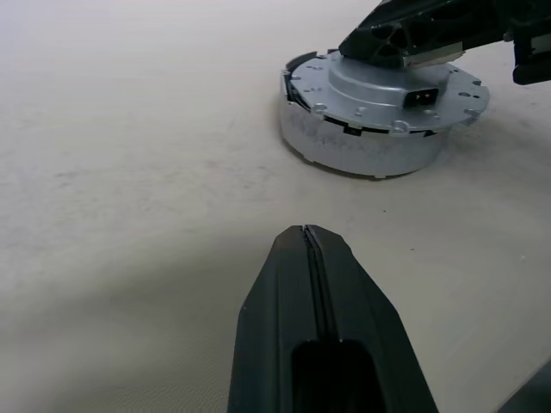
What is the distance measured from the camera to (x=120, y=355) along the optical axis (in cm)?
11.2

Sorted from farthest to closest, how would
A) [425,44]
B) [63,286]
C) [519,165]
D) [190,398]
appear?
[519,165] > [425,44] > [63,286] > [190,398]

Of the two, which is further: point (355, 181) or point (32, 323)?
point (355, 181)

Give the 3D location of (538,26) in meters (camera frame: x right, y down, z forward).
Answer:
(0.107, -0.074, 0.135)

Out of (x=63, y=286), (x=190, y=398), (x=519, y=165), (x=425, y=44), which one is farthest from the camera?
(x=519, y=165)

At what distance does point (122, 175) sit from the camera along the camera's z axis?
0.566ft

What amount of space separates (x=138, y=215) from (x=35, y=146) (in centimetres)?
8.3

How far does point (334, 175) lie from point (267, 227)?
0.05 meters

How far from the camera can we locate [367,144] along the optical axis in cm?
16.4

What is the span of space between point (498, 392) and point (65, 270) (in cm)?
16.3

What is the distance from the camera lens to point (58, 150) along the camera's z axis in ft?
0.60

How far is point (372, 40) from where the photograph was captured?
16.4cm

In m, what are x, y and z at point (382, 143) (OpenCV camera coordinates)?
(0.052, -0.031, 0.162)

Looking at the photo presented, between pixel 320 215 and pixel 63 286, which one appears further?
pixel 320 215

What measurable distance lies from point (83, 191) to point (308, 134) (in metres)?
0.11

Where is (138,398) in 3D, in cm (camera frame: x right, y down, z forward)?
(-4.2, 5.9, 10.3)

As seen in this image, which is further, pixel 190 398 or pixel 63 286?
pixel 63 286

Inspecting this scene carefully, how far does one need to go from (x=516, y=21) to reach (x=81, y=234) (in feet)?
0.67

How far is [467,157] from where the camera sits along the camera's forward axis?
0.20 meters

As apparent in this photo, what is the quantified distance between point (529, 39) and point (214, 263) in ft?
0.53

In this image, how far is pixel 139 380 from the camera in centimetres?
10.6

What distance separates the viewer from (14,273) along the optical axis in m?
0.13

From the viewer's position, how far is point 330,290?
0.07m
